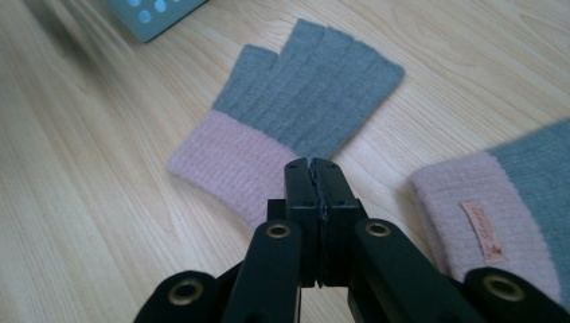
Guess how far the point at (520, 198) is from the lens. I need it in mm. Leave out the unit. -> 168
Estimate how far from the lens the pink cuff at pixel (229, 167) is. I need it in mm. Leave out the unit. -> 186
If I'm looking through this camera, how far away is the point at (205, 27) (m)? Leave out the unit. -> 0.242
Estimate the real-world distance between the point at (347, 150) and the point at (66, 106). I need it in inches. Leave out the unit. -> 8.6
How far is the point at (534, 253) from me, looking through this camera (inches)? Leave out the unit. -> 6.0
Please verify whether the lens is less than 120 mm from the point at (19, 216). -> no
